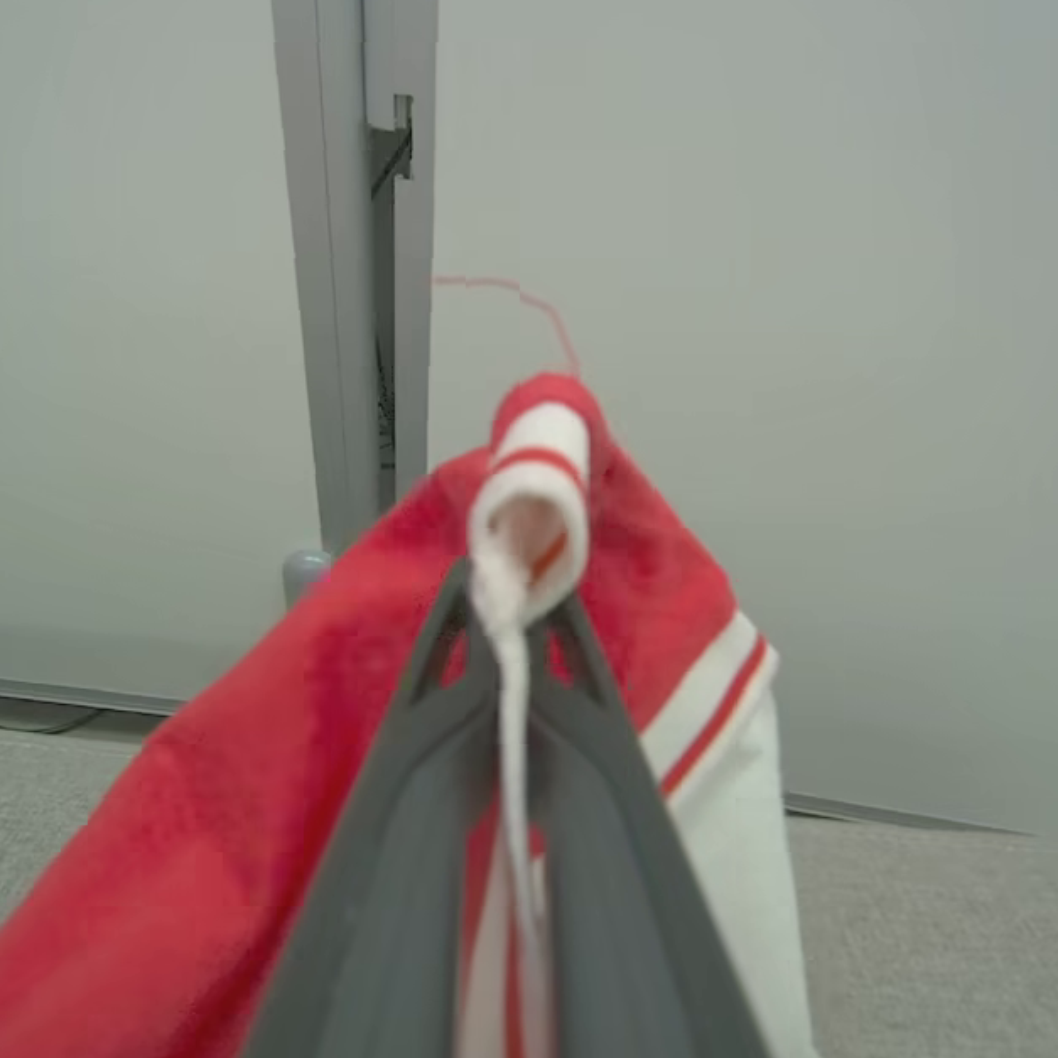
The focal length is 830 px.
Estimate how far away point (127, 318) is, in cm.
40.9
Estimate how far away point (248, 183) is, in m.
0.366
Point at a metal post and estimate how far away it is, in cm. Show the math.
Pixel: (351, 274)
Endpoints: (294, 243), (434, 243)
Size in pixels = 434 − 294 = 140 px
Actual size ≈ 6.6 cm
Distance from the camera = focal length × actual size / size in pixels = 830 × 6.6 / 140 = 39.1 cm
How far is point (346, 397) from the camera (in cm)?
43.3
